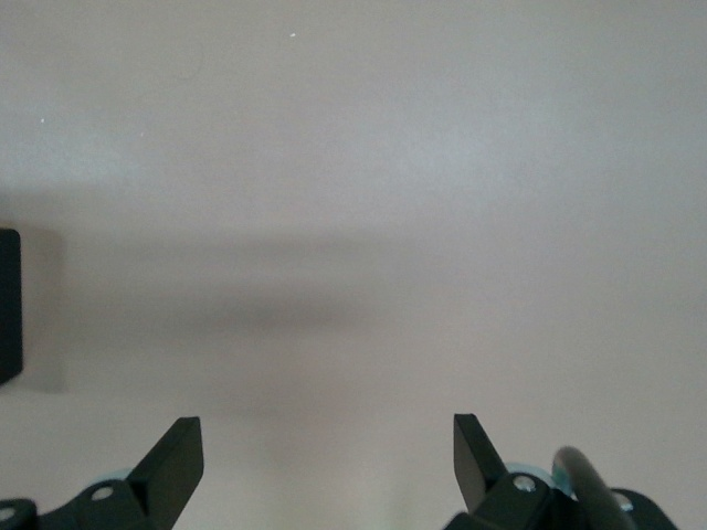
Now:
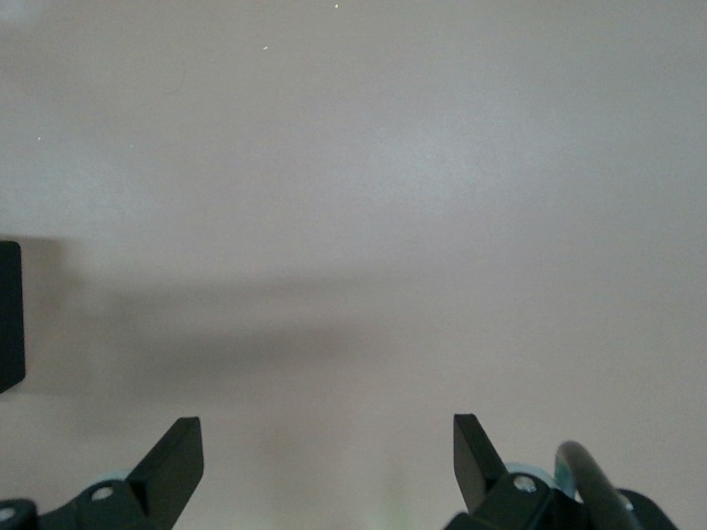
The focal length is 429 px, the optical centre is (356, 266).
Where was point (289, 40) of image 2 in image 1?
[318, 28]
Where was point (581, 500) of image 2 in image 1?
on the gripper
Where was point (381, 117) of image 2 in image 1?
[412, 119]
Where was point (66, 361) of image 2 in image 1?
[65, 355]
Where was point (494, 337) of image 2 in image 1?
[514, 359]
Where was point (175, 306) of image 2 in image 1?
[180, 306]
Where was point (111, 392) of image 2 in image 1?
[110, 389]
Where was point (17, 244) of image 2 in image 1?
[16, 233]
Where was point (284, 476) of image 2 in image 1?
[286, 485]
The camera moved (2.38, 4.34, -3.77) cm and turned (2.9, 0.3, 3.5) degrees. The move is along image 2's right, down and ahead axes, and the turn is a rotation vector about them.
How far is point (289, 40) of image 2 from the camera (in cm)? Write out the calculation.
In image 1: (318, 28)
Lens distortion: small
Without the rotation = (318, 28) rotated by (-2.9, -0.3, -3.5) degrees = (303, 58)
Parallax in y = 58 − 40 = 18 px
Pixels from centre = 58 − 266 = -208 px
Depth = (focal length × move down − pixels from centre × move ahead) / parallax = (429 × 4.34 − (-208) × (-3.77)) / 18 = (1861.86 − 784.16) / 18 = 1077.7 / 18 = 59.9 cm
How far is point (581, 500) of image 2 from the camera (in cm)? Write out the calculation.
In image 1: it moves with the camera, so can't triangulate
Depth by eye ≈ 10.4 cm
